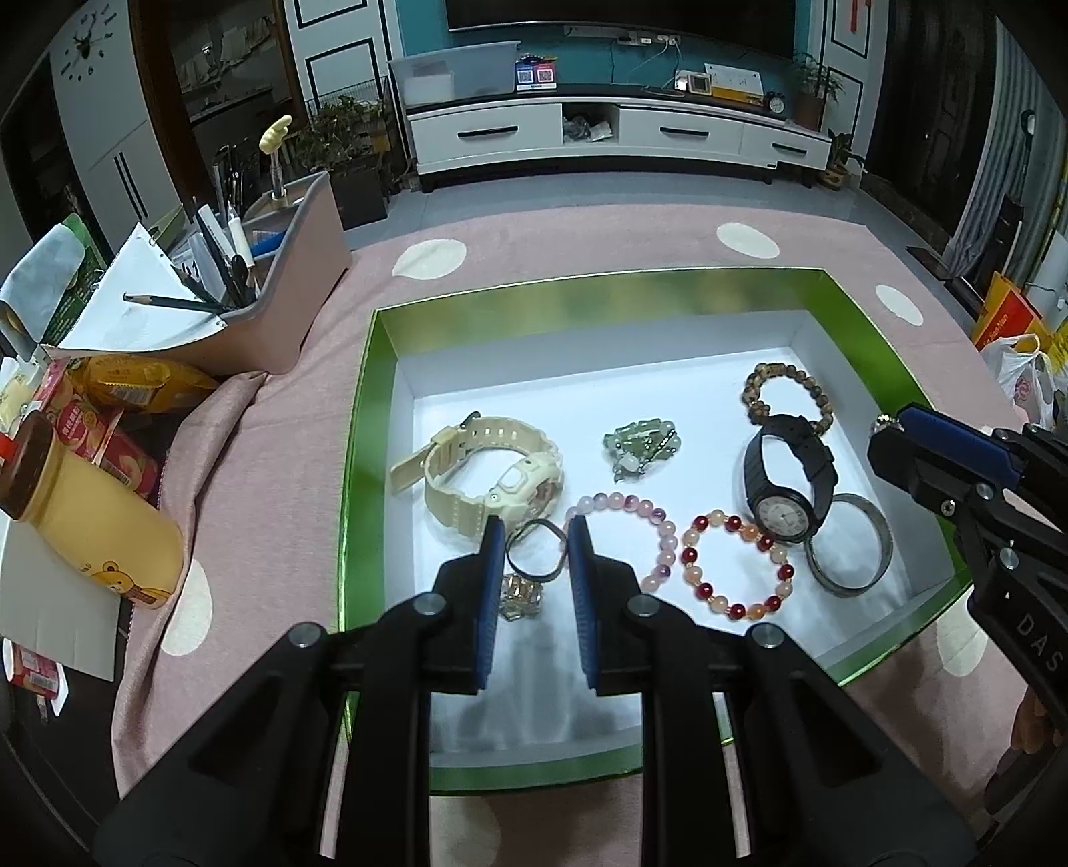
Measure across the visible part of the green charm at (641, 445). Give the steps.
Actual size: about 2.6 cm
Edges: (633, 422), (650, 468)
Size in pixels = sqrt((650 - 633)^2 + (468 - 422)^2) = 49 px
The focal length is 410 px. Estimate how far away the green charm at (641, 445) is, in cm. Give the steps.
Distance from the camera = focal length * actual size / size in pixels = 410 * 2.6 / 49 = 21.8 cm
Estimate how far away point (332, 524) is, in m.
0.202
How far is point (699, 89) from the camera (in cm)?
133.2
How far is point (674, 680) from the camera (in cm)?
5.8
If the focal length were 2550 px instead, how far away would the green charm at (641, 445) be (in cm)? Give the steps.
Distance from the camera = focal length * actual size / size in pixels = 2550 * 2.6 / 49 = 135.3 cm
